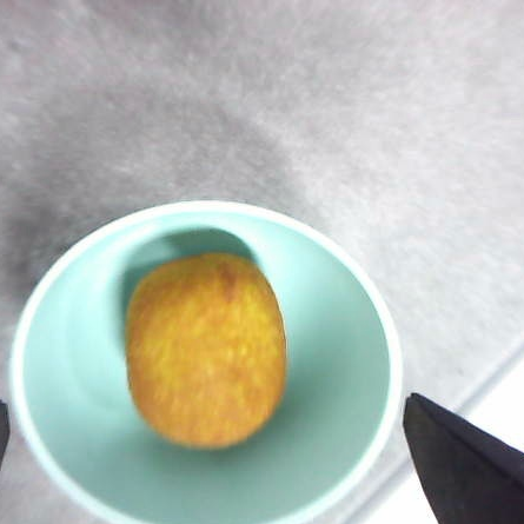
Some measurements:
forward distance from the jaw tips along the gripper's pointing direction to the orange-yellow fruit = 53 millimetres
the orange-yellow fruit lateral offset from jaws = left by 2 millimetres
